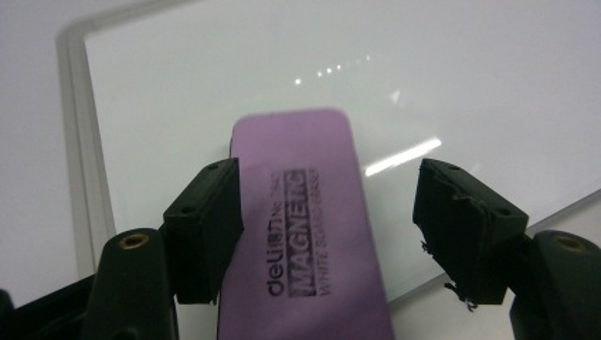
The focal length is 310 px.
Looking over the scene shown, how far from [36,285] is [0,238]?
0.04m

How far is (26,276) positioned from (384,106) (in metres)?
0.20

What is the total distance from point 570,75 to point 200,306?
0.23 m

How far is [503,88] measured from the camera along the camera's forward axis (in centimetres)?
17.3

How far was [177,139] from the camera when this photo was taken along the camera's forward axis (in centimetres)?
16.9

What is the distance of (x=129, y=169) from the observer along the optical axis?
0.16 metres

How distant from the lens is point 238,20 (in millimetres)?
212

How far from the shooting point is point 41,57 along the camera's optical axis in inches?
8.36

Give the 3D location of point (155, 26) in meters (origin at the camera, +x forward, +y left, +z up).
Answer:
(0.214, 0.102, 0.101)

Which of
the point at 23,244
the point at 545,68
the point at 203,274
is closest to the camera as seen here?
the point at 203,274

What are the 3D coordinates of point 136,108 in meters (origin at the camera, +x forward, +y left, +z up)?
(0.180, 0.097, 0.037)

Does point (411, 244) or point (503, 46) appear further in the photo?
point (503, 46)

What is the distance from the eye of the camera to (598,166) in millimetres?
149

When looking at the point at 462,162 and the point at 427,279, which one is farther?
the point at 462,162

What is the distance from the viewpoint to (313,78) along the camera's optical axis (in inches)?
7.25

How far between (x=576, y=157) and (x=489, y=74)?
0.06m

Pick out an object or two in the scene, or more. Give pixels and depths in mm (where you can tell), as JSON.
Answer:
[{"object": "purple whiteboard eraser", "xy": [305, 213]}, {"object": "white whiteboard", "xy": [248, 64], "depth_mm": 192}]

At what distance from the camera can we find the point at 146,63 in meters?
0.20
